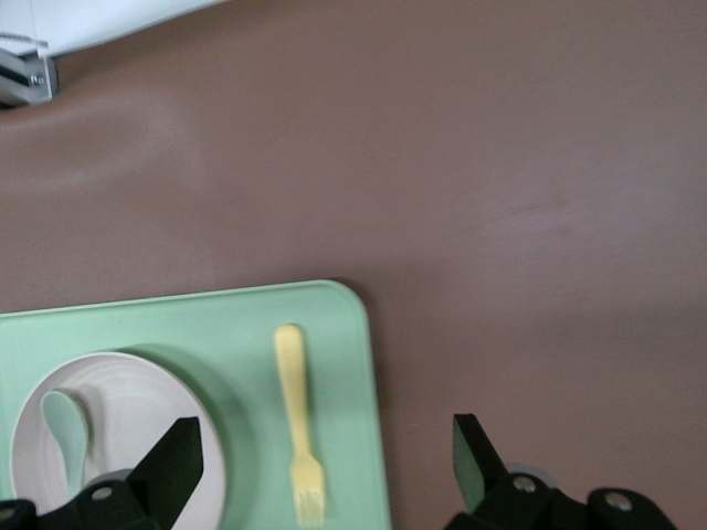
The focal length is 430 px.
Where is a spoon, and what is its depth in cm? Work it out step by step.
Position in the image: (62, 413)
Edge pixels: (55, 390), (82, 474)
Apparent size = √((82 − 55)² + (474 − 390)²) = 88 px
Actual size ≈ 7.7 cm
Depth = focal length × actual size / apparent size = 430 × 7.7 / 88 = 37.6 cm
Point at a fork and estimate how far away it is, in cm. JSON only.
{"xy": [305, 469], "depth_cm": 33.9}
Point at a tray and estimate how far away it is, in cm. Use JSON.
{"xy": [212, 337], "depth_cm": 35.4}
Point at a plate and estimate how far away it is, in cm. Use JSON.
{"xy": [130, 398], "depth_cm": 36.7}
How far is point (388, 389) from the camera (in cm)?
33.0
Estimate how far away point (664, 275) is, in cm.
29.3
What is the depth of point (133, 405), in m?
0.367
